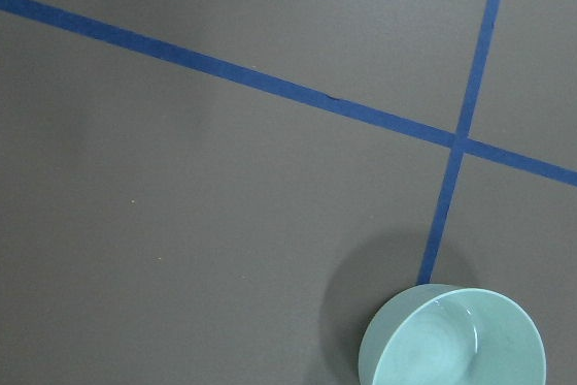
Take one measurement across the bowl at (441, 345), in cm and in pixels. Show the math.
Actual span ≈ 11.2 cm
Edge pixels: (361, 344), (542, 344)
Span in pixels = 542 − 361 = 181 px
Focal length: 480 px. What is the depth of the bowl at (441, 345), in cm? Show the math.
Depth = focal length × actual span ÷ span in pixels = 480 × 11.2 ÷ 181 = 29.7 cm
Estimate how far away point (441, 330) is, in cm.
32.6
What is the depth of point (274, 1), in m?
0.29
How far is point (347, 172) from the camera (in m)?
0.31
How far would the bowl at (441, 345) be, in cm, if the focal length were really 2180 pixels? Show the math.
Depth = focal length × actual span ÷ span in pixels = 2180 × 11.2 ÷ 181 = 134.9 cm
